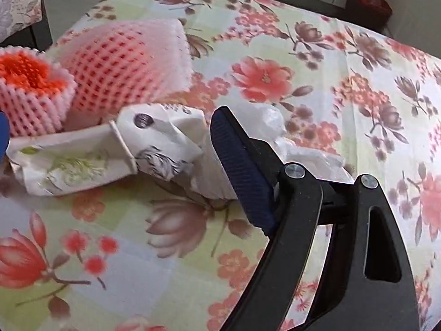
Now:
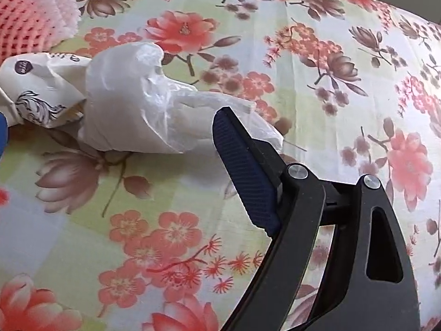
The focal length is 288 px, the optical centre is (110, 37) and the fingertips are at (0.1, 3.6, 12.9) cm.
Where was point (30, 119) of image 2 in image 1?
[151, 172]
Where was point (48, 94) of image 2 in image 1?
[171, 150]
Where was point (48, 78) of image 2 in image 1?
[170, 133]
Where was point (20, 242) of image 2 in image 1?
[133, 287]
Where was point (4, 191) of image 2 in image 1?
[114, 239]
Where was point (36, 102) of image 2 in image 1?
[159, 158]
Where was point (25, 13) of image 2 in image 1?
[145, 65]
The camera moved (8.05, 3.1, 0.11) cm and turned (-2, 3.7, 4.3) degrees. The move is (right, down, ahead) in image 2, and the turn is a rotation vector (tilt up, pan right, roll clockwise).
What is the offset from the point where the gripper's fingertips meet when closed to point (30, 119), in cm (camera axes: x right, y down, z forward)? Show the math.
In image 1: (151, 172)
Lens distortion: too large to triangulate
Estimated depth ≈ 19.3 cm
Right of the camera ≈ -5.7 cm
Down from the camera ≈ 5.7 cm
From the fingertips = (right, down, depth) − fingertips = (-5.7, 5.7, 19.3) − (0.1, 3.6, 12.9) = (-5.8, 2.1, 6.4) cm
Is that point where the fingertips would close? no
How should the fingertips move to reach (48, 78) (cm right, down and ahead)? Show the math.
In image 1: (170, 133)
Lens distortion: small
Corrected for the turn = (170, 133) rotated by (2, -3.7, -4.3) degrees = (157, 117)
Disparity in x = 157 − 48 = 109 px
Pixels from centre = 157 − 110 = 47 px
Depth = (focal length × move right − pixels from centre × move ahead) / disparity = (288 × 8.05 − 47 × 0.11) / 109 = (2318.4 − 5.17) / 109 = 2313.23 / 109 = 21.2 cm
Right of the camera ≈ -4.7 cm
Down from the camera ≈ 3.1 cm
From the fingertips = (right, down, depth) − fingertips = (-4.7, 3.1, 21.2) − (0.1, 3.6, 12.9) = (-4.8, -0.5, 8.3) cm
Is that point where the fingertips would close? no
